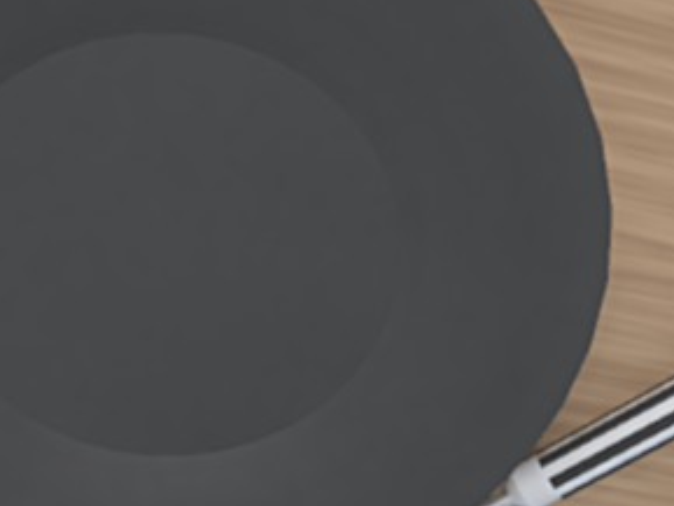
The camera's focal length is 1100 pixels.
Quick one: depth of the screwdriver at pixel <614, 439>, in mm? Looks like 253mm.
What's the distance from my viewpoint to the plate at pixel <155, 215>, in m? Roughly 0.221m.
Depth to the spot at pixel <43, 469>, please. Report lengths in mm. It's roughly 244mm from the lens.
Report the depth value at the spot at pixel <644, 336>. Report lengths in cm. Depth: 25.3cm.
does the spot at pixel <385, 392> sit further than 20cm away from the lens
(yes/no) yes
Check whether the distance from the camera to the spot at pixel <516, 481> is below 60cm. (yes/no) yes
